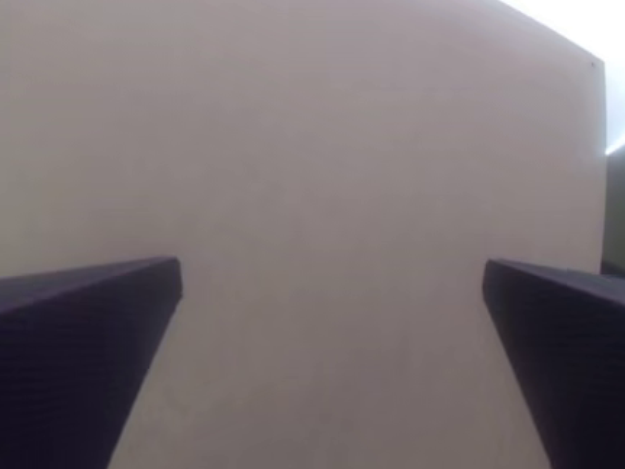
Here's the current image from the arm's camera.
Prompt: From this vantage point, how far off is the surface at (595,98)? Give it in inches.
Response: 19.0 inches.

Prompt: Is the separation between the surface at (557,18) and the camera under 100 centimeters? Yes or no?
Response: Yes.

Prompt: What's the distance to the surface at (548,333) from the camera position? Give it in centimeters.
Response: 8.0 centimeters.

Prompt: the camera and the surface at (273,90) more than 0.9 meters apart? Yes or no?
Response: No.

